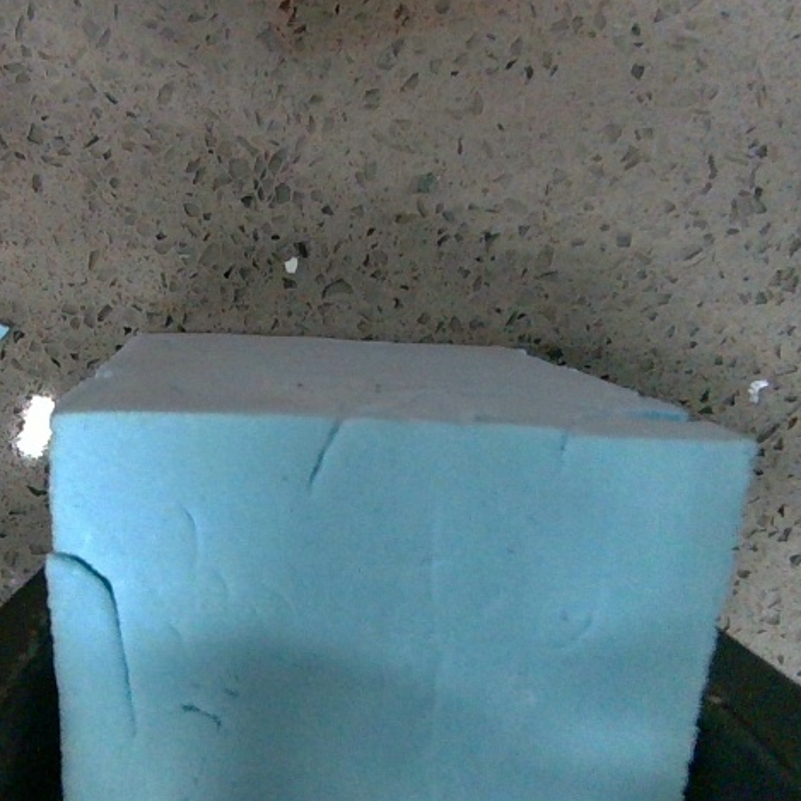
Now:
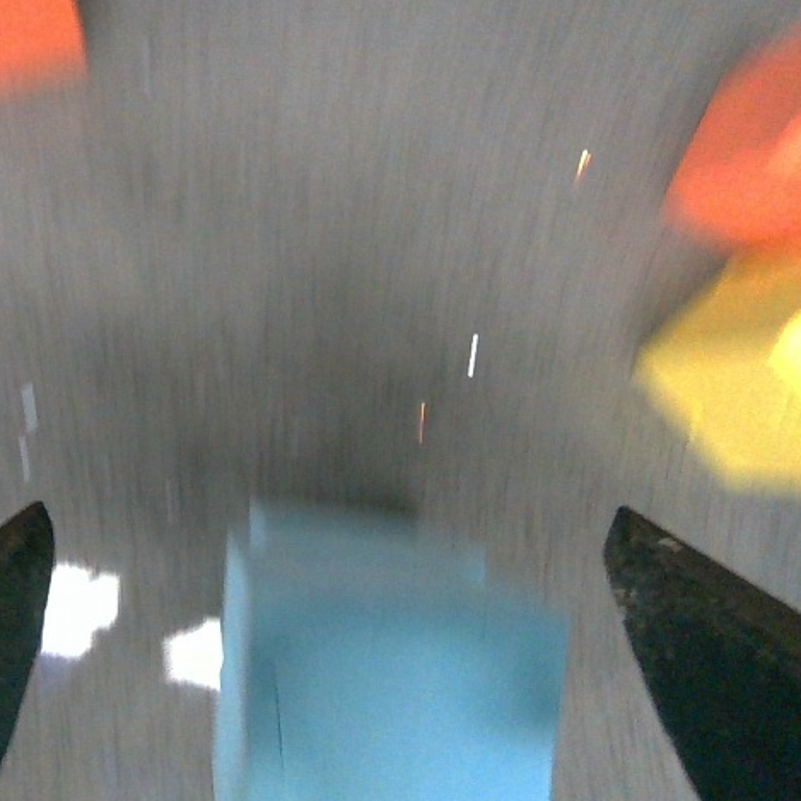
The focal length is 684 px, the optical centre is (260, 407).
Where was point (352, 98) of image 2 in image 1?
out of view
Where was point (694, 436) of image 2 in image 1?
out of view
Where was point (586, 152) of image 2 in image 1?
out of view
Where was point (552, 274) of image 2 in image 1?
out of view
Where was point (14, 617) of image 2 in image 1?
on the gripper
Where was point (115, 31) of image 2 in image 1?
out of view
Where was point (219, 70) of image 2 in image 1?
out of view
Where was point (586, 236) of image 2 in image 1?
out of view
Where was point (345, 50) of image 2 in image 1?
out of view
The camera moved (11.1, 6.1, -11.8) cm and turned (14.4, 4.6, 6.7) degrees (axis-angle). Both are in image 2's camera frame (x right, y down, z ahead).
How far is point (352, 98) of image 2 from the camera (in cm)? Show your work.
Match in image 1: out of view, so can't triangulate
Depth ≈ 26.7 cm
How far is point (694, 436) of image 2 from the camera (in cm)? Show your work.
Match in image 1: out of view, so can't triangulate
Depth ≈ 26.2 cm
